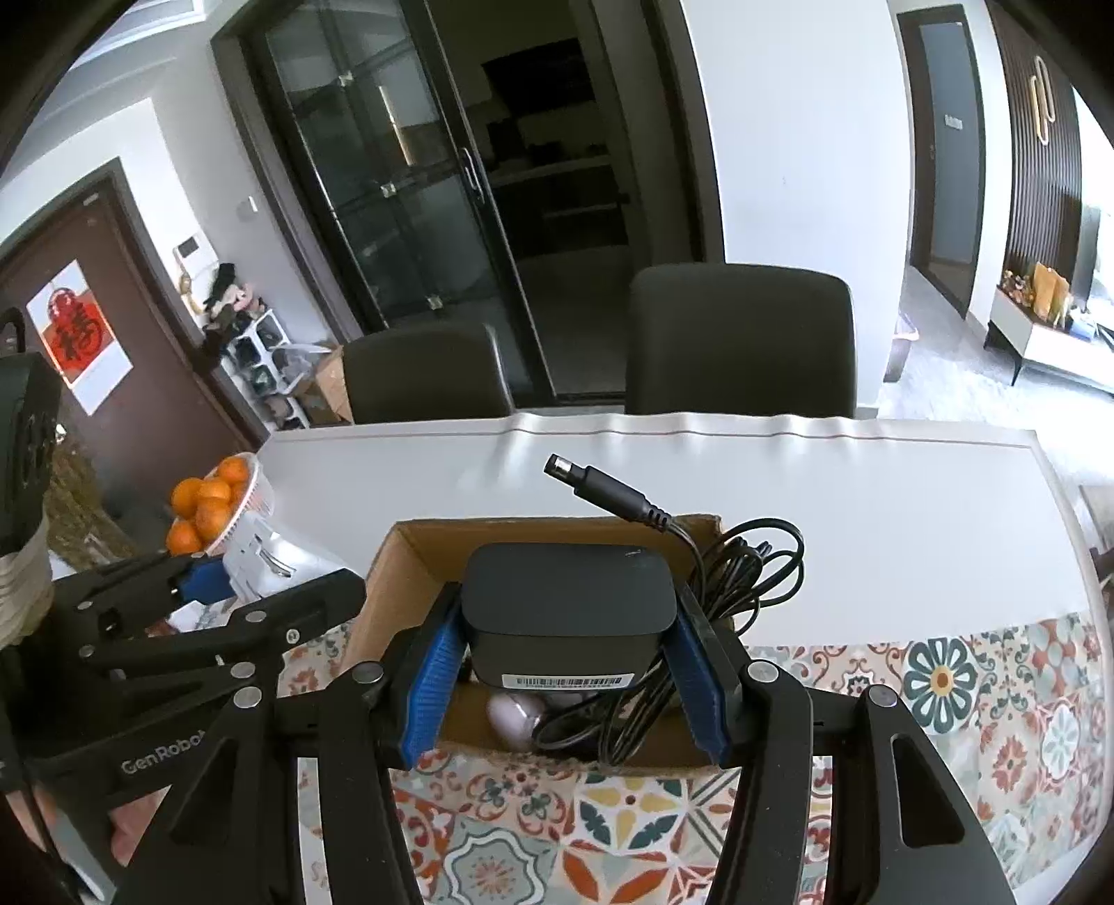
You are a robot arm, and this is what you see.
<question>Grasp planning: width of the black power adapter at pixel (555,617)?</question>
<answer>about 0.050 m</answer>
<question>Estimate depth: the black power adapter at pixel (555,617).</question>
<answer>about 0.095 m</answer>
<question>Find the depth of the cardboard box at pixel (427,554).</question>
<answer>about 0.326 m</answer>
